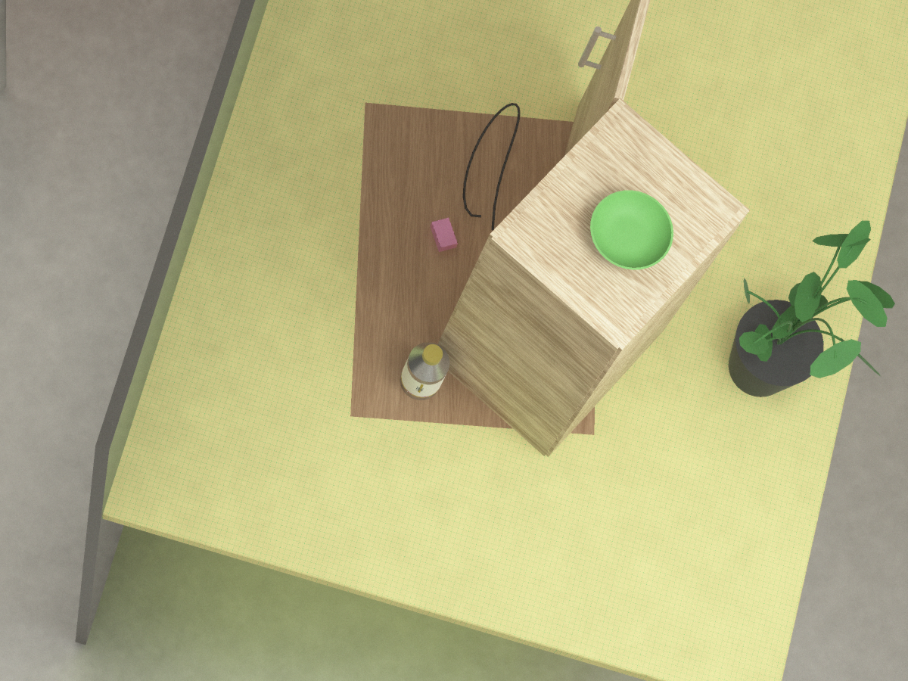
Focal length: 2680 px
<question>Compute the norm of the vector from the bottle at (424, 371) to the block at (443, 234).</question>
<answer>0.28 meters</answer>
<question>Is the spot at (420, 40) nearer to the camera than the bowl at (632, 229), or the other way round?</question>
<answer>the bowl at (632, 229)</answer>
<question>The bowl at (632, 229) and the spot at (455, 50): distance?</question>
<answer>0.77 meters</answer>
<question>Find the distance between the spot at (455, 50) and the camera.</question>
<answer>4.41 meters</answer>
<question>At what distance from the camera does the block at (443, 234) appear?</question>
<answer>4.29 meters</answer>
